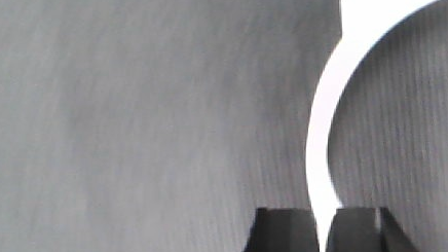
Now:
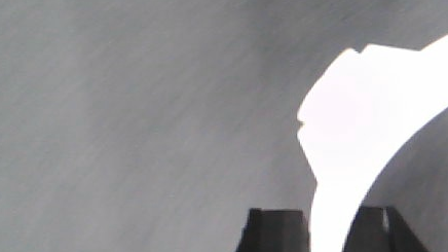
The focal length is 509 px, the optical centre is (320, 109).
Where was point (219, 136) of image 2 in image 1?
[80, 65]
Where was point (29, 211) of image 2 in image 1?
out of view
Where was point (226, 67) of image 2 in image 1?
out of view
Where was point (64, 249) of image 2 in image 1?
out of view
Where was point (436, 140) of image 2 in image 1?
[317, 46]
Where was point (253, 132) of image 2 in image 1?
[116, 57]
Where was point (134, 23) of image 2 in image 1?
out of view
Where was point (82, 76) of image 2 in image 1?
out of view
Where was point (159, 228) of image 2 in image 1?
[35, 173]
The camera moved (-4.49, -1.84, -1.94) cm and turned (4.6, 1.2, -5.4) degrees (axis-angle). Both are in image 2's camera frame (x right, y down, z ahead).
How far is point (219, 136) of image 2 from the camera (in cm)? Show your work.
Match in image 1: (80, 65)
Lens distortion: small
With the camera's turn undone = (80, 65) rotated by (-4.6, -1.2, 5.4) degrees = (72, 83)
Shift in x = 72 - 219 = -147 px
Pixels from centre = 72 - 320 = -248 px
Depth = (focal length * move right - pixels from centre * move ahead) / shift = (509 * (-4.49) - (-248) * (-1.94)) / (-147) = (-2285.41 - 481.12) / (-147) = -2766.53 / (-147) = 18.8 cm
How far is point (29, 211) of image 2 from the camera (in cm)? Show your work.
Match in image 1: out of view, so can't triangulate
Depth by eye ≈ 20.0 cm
